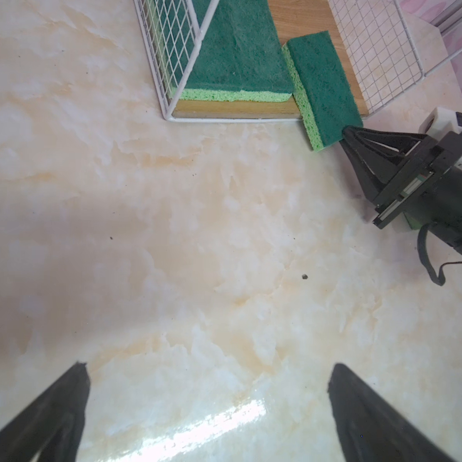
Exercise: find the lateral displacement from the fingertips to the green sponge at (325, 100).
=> right by 5.6 in
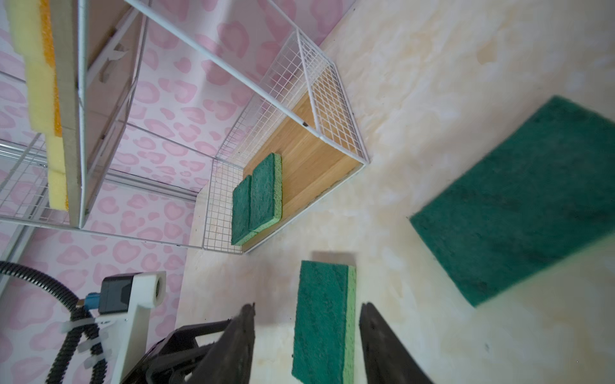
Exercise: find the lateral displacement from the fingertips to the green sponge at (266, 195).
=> left by 2.5 in
